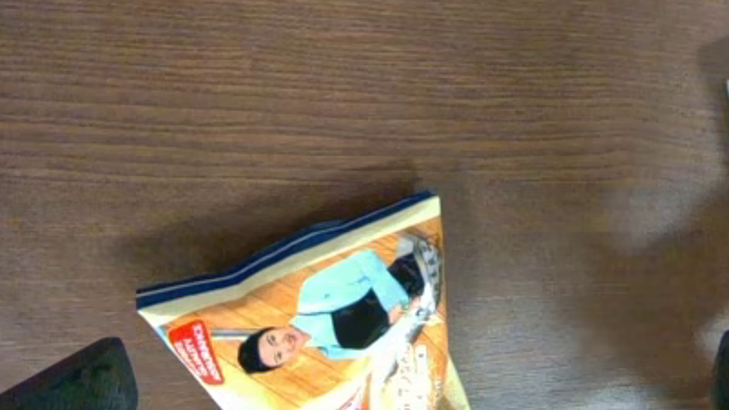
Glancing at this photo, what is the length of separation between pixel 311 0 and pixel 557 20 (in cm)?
12.3

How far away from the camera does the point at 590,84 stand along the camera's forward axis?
11.51 inches

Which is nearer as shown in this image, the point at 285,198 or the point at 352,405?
the point at 352,405

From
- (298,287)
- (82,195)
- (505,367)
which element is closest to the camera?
(298,287)

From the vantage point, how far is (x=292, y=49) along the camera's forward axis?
0.28 meters

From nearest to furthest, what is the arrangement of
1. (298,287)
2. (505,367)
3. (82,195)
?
(298,287) < (82,195) < (505,367)

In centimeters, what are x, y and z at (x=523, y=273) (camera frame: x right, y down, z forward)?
(8.4, 3.6, 30.8)

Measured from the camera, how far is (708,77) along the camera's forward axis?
29.8cm

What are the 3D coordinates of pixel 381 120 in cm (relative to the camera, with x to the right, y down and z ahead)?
(0.9, -4.1, 28.5)

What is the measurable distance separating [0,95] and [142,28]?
0.07 metres

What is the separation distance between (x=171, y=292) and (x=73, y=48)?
0.376 feet

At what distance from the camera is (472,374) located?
1.034 feet

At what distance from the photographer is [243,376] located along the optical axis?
0.827 feet

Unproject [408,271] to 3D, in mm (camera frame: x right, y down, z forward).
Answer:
(20, 29, 264)

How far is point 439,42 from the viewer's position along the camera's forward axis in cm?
28.1

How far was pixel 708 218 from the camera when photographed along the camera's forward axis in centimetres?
31.4

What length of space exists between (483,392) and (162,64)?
0.754 feet

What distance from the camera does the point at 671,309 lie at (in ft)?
1.06

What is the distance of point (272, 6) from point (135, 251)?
129 mm

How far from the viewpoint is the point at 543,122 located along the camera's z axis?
0.29 m

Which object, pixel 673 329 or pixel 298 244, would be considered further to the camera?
pixel 673 329

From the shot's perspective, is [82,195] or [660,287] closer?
[82,195]

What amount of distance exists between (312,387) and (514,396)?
12.7 cm
